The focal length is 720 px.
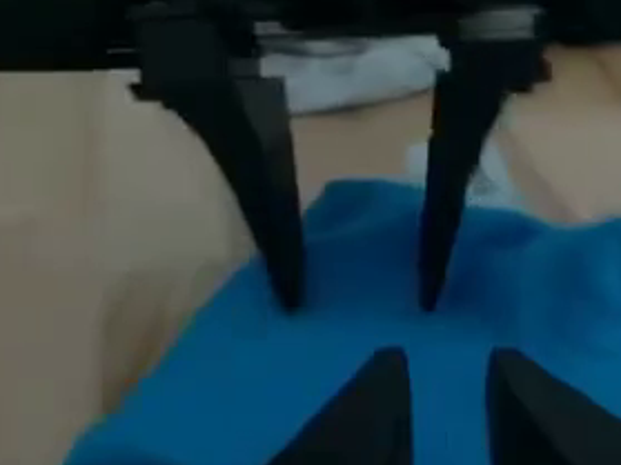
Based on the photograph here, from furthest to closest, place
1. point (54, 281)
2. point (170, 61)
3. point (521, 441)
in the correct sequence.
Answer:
point (54, 281)
point (170, 61)
point (521, 441)

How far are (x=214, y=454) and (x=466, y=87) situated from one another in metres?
0.108

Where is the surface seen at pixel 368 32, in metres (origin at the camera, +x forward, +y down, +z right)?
(0.196, -0.054, 0.016)

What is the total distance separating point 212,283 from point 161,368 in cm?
6.2

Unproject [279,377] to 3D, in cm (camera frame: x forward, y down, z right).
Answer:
(19.4, 3.9, -0.8)

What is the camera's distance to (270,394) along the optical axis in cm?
19.0

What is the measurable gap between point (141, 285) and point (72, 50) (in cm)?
9.3

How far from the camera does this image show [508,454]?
0.283 feet

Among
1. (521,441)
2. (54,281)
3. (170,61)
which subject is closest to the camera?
(521,441)

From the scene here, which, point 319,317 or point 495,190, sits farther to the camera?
point 495,190

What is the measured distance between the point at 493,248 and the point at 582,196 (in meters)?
0.101

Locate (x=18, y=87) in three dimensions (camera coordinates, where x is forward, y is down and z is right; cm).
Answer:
(34.5, -6.6, -13.2)

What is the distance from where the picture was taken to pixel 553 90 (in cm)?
36.2

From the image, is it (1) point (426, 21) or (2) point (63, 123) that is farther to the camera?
(2) point (63, 123)

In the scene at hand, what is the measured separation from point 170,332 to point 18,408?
0.162 feet

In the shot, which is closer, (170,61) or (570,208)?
(170,61)

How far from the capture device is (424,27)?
18.9 cm

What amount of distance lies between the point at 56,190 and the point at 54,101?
63 millimetres

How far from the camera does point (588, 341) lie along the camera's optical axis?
0.627 ft

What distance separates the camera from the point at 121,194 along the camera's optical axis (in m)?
0.292

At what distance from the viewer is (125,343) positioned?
0.781 ft

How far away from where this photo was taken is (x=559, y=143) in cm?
33.0

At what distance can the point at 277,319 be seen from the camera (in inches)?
8.28
